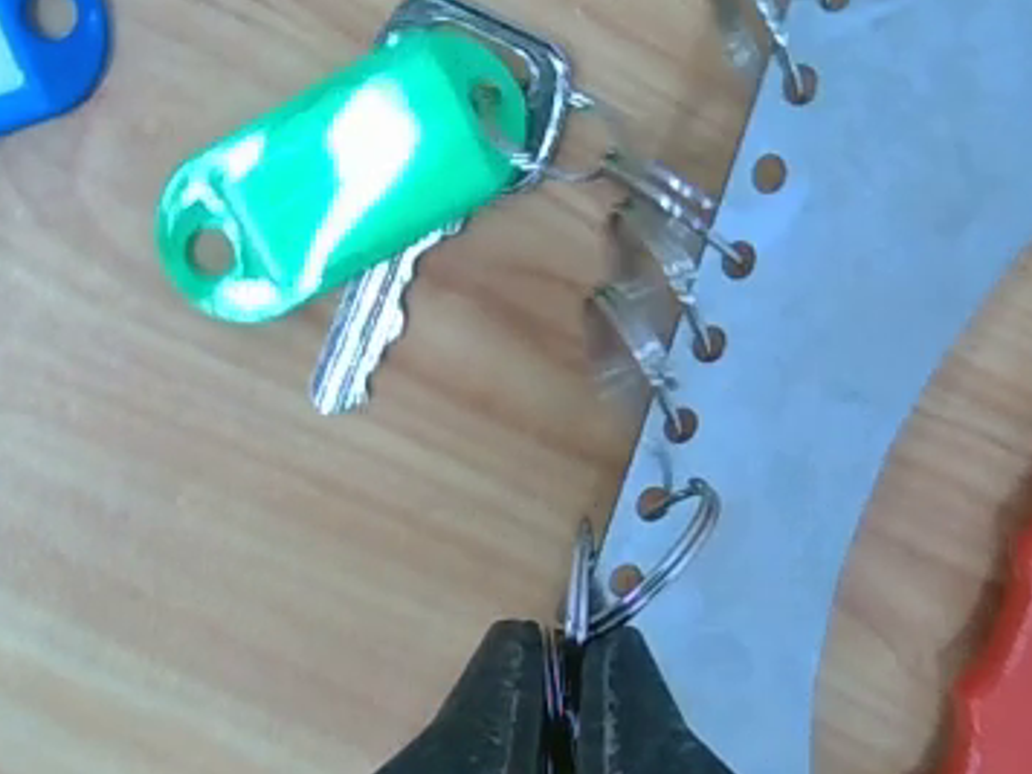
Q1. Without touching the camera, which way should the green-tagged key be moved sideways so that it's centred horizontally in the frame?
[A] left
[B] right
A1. B

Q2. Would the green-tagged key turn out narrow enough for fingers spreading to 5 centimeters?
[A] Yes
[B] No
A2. A

